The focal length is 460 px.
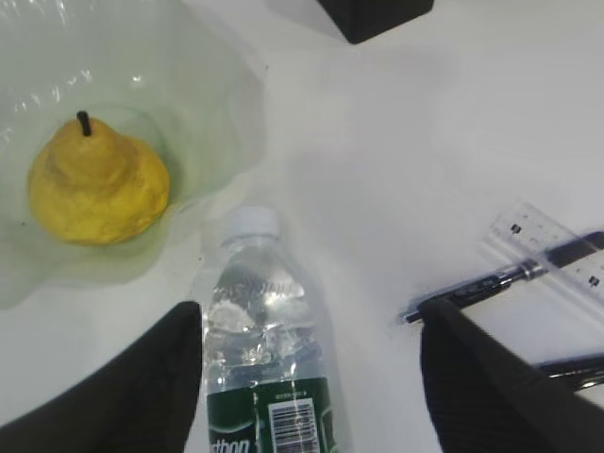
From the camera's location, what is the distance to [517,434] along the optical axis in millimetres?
72

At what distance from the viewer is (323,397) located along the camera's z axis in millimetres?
219

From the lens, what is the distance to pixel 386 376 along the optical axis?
25.9 cm

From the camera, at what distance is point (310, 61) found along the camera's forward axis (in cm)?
34.5

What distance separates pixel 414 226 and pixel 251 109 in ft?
0.459

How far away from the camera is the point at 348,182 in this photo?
0.306 m

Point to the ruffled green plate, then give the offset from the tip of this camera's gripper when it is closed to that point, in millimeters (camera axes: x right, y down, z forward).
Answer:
(213, 113), offset (-59, -94, 176)

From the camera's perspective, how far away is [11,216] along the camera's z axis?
0.977 feet

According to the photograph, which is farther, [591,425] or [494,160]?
[494,160]

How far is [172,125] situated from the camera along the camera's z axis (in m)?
0.321

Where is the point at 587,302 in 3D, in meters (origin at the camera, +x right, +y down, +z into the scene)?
(0.165, 0.053, 0.272)

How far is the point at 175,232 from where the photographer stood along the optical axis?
11.53 inches

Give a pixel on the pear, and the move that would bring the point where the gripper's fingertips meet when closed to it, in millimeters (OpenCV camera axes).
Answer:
(97, 185), offset (-105, -45, 114)

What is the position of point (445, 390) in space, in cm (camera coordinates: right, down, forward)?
(3.1, 3.9, 10.3)

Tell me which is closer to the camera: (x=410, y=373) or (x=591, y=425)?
(x=591, y=425)

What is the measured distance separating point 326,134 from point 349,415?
0.178 metres

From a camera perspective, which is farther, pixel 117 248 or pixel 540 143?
pixel 540 143

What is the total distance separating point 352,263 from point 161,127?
161mm

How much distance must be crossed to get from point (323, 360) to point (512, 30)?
278mm
